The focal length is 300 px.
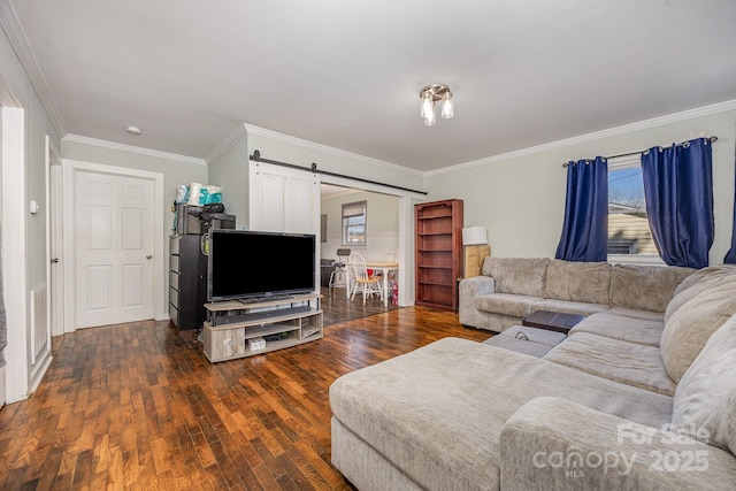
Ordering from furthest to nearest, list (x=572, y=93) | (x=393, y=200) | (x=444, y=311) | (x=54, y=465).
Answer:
(x=393, y=200) > (x=444, y=311) > (x=572, y=93) > (x=54, y=465)

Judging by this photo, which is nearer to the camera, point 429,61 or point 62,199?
point 429,61

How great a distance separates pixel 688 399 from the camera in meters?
0.90

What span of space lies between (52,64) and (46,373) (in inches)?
95.7

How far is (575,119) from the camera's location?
3.28 meters

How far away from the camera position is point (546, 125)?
11.4 ft

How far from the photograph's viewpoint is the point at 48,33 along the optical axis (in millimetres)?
1939

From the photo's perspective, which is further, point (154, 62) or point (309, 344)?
point (309, 344)

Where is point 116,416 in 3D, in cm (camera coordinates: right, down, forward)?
(-158, 108, 192)

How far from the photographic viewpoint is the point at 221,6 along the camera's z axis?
172cm

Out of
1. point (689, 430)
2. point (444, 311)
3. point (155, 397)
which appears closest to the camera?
point (689, 430)

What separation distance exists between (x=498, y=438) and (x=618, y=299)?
323 centimetres

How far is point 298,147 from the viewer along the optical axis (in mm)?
3844

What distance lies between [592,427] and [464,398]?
0.46 meters

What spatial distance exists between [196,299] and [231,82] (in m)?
2.59

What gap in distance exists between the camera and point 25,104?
7.16 ft

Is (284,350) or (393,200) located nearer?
(284,350)

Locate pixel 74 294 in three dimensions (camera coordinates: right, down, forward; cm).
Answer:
(-360, 61, 372)

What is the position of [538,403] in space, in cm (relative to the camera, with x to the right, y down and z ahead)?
(51, 47, 90)

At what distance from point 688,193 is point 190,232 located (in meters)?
5.51

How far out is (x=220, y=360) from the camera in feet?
9.07

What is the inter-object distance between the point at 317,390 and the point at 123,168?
12.9 feet

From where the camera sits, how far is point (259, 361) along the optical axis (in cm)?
283
